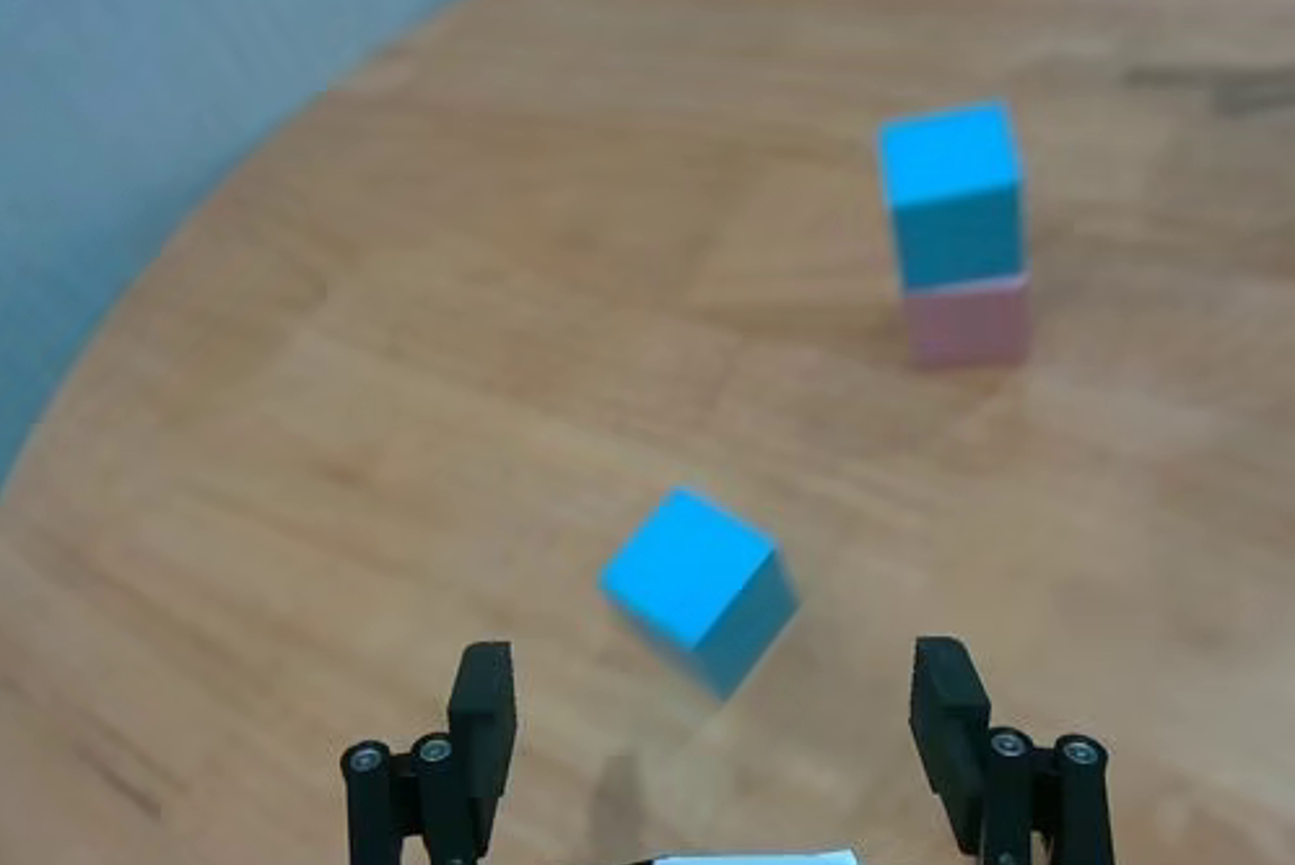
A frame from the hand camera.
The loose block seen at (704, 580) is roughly 42 millimeters across.
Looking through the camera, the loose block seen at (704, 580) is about 223 millimeters away.
